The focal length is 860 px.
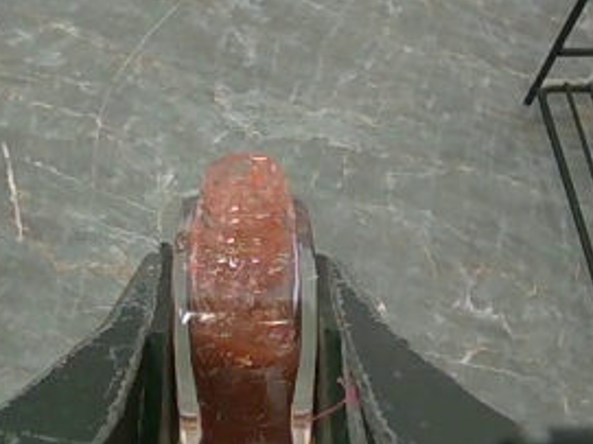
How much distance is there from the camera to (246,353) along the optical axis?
0.383 feet

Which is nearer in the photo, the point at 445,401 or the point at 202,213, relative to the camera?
the point at 445,401

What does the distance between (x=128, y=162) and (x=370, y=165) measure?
0.474 feet

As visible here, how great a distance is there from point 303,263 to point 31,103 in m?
0.433

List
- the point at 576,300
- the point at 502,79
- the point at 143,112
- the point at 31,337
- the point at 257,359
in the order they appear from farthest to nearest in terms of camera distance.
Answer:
1. the point at 502,79
2. the point at 143,112
3. the point at 576,300
4. the point at 31,337
5. the point at 257,359

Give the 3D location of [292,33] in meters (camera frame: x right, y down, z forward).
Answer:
(-0.003, -0.125, 0.563)

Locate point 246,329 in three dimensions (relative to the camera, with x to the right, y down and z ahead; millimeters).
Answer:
(-7, 14, 116)

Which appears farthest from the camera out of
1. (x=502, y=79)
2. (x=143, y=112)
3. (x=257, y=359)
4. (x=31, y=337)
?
(x=502, y=79)

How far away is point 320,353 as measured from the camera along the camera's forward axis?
12.4 centimetres

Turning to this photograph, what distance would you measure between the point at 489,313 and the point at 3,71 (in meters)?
0.327

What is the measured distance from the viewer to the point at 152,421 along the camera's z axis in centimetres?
9.6

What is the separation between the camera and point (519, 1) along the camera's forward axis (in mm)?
597

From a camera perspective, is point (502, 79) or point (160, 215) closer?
point (160, 215)

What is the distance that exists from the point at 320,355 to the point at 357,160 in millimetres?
398

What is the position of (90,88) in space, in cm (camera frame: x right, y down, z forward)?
(-12.8, -8.3, 52.5)

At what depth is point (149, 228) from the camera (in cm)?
48.0

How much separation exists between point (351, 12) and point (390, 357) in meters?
0.498

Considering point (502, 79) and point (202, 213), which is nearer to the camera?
point (202, 213)

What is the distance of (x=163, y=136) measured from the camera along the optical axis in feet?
1.679

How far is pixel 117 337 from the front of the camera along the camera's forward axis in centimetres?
11.0

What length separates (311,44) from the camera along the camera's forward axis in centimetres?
55.9

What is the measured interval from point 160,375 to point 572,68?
1.697 ft

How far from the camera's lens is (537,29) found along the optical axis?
0.585 metres
